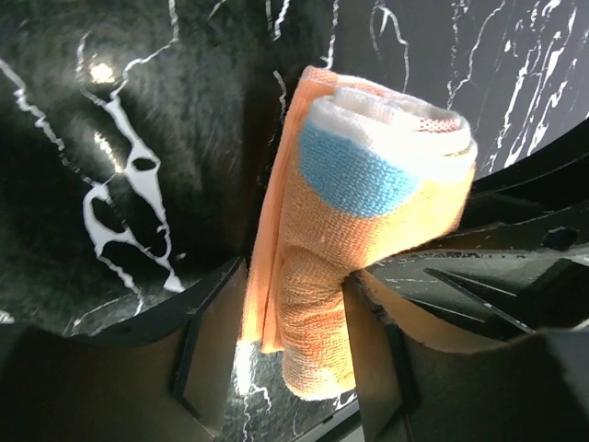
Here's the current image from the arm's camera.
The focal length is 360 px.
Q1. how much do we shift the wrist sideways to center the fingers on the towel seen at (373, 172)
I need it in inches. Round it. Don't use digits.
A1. Right: one inch.

